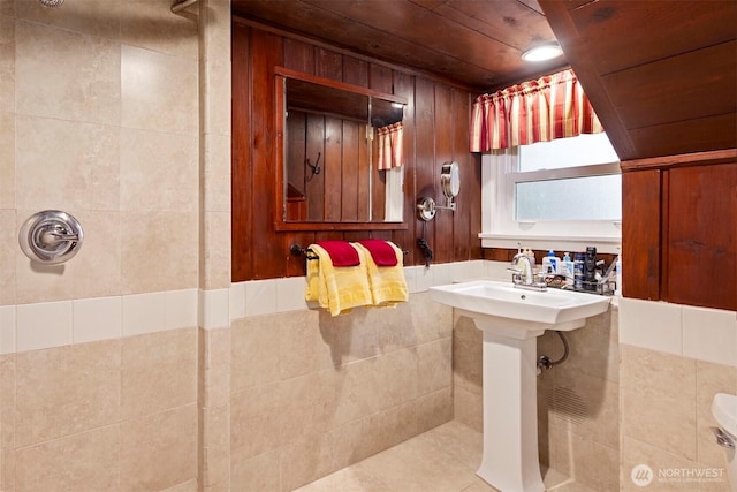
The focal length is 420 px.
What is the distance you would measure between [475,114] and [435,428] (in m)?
1.95

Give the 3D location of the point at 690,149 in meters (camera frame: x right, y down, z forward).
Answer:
(0.84, -0.25, 1.10)

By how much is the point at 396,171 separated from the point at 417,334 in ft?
3.12

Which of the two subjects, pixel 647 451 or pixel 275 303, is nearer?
pixel 647 451

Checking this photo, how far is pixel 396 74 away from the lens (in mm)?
2316

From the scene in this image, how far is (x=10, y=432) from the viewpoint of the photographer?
133 cm

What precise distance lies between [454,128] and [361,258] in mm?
1155

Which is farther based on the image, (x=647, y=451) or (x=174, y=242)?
(x=174, y=242)

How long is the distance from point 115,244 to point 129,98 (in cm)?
53

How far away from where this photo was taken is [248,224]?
1.81 m

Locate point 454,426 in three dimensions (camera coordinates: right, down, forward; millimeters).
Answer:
(524, 1104, 2553)

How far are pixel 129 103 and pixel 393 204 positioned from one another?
4.31 ft

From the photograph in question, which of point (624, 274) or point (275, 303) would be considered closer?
point (624, 274)

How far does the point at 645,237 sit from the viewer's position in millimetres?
1205

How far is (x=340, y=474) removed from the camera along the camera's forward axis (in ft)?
6.85

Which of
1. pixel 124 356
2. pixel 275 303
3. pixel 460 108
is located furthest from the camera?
pixel 460 108

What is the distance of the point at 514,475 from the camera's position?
6.34ft

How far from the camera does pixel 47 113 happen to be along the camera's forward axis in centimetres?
137

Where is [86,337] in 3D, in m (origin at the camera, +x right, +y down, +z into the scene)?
(-0.98, 0.32, 1.46)

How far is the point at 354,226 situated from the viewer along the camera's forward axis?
214 cm

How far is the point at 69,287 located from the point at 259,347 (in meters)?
0.74

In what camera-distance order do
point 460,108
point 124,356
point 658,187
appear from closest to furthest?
point 658,187, point 124,356, point 460,108

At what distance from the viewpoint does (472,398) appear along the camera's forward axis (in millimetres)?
2537
